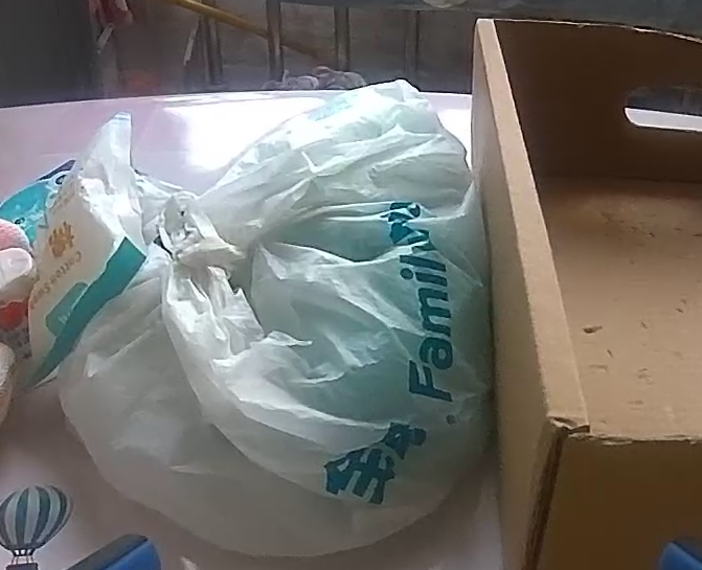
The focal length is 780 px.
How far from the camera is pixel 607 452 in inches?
6.67

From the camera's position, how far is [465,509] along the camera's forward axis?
11.46 inches

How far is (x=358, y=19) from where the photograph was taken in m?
1.577

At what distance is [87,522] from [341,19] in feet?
4.607

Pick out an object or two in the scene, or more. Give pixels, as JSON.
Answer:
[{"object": "bag", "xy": [313, 319]}]

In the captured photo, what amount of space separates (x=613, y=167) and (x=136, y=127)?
1.238 feet

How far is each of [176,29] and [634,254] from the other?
4.649ft

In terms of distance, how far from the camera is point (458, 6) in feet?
4.732

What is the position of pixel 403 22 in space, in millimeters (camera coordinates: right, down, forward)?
(101, -551, 1561)

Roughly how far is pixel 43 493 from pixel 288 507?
0.435ft

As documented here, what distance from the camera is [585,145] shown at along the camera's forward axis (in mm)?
493

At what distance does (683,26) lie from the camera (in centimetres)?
135.8

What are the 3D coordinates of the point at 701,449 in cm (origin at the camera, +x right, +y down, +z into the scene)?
(8.4, 3.8, 17.0)

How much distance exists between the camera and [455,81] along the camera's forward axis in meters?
1.631

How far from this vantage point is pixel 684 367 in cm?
35.7
